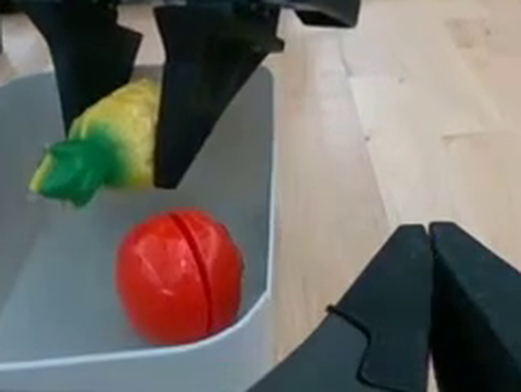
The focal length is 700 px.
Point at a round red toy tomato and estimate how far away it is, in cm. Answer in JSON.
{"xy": [177, 270], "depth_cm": 26.4}
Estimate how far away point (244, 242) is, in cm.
34.7
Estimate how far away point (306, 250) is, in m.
0.343
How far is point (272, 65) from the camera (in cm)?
54.0
